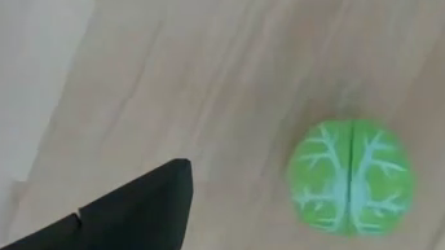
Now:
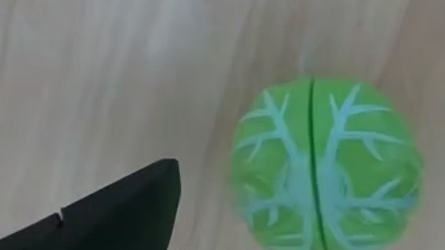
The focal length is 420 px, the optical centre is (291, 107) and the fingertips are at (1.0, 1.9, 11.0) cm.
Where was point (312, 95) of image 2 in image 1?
[353, 131]
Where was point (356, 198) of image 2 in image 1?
[372, 201]
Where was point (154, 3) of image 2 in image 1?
[248, 50]
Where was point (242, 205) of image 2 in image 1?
[299, 195]
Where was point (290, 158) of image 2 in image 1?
[335, 171]
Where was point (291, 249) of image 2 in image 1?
[325, 227]
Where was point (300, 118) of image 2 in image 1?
[344, 146]
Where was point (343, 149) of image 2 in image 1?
[369, 170]
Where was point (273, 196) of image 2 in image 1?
[321, 193]
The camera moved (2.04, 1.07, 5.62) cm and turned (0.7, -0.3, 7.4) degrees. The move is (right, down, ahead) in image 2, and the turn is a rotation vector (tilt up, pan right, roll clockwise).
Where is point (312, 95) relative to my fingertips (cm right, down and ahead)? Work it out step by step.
Match in image 1: (353, 131)
Lens distortion: small
Corrected for the turn = (353, 131) rotated by (-0.7, 0.3, -7.4) degrees = (358, 128)
Shift in x = 358 - 312 = 46 px
Pixels from centre = 358 - 291 = 67 px
Depth = (focal length · move right - pixels from centre · move ahead) / shift = (420 · 2.04 - 67 · 5.62) / 46 = (856.8 - 376.54) / 46 = 480.26 / 46 = 10.4 cm
Right of the camera = (x - centre x) · depth / focal length = (312 - 291) · 10.4 / 420 = 0.5 cm
Down from the camera = (y - centre y) · depth / focal length = (95 - 107) · 10.4 / 420 = -0.3 cm
Offset = (right, down, depth) - fingertips = (0.5, -0.3, 10.4) - (1.0, 1.9, 11.0) = (-0.5, -2.2, -0.6) cm
Between the fingers? no
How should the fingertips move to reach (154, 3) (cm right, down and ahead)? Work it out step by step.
Match in image 1: (248, 50)
Lens distortion: small
Corrected for the turn = (248, 50) rotated by (-0.7, 0.3, -7.4) degrees = (244, 61)
Shift in x = 244 - 154 = 90 px
Pixels from centre = 244 - 291 = -47 px
Depth = (focal length · move right - pixels from centre · move ahead) / shift = (420 · 2.04 - (-47) · 5.62) / 90 = (856.8 - (-264.14)) / 90 = 1120.94 / 90 = 12.5 cm
Right of the camera = (x - centre x) · depth / focal length = (154 - 291) · 12.5 / 420 = -4.1 cm
Down from the camera = (y - centre y) · depth / focal length = (3 - 107) · 12.5 / 420 = -3.1 cm
Offset = (right, down, depth) - fingertips = (-4.1, -3.1, 12.5) - (1.0, 1.9, 11.0) = (-5.1, -5.0, 1.5) cm
Between the fingers? no
